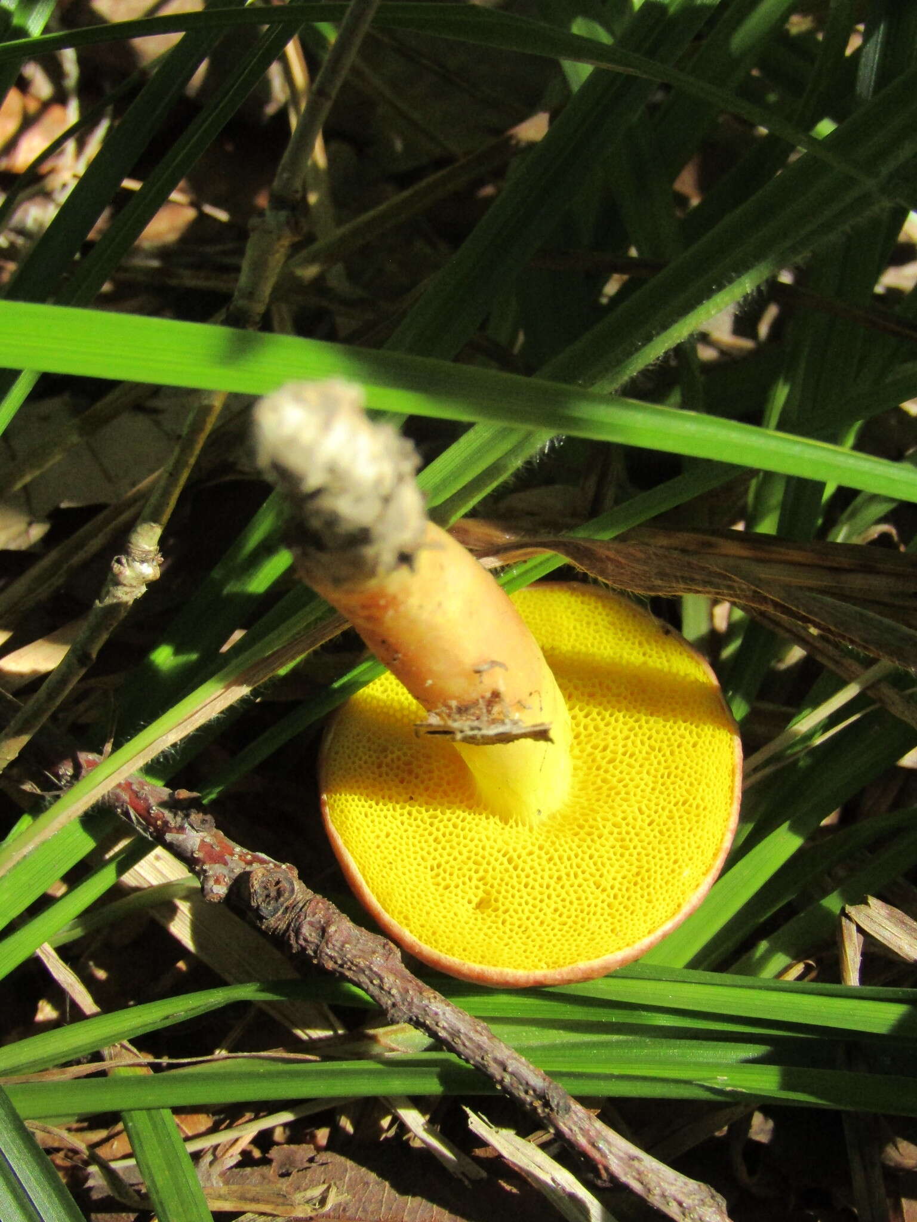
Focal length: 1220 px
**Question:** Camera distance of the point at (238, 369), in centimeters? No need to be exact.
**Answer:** 10 cm

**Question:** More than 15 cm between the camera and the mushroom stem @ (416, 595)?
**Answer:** nope

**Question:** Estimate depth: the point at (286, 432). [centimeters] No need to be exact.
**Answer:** 9 cm

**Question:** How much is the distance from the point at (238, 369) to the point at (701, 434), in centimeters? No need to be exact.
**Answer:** 4 cm

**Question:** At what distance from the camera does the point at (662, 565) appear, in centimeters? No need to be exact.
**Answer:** 14 cm

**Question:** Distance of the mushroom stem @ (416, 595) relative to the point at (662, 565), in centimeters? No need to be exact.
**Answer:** 4 cm

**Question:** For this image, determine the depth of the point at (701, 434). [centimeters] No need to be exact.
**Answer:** 11 cm

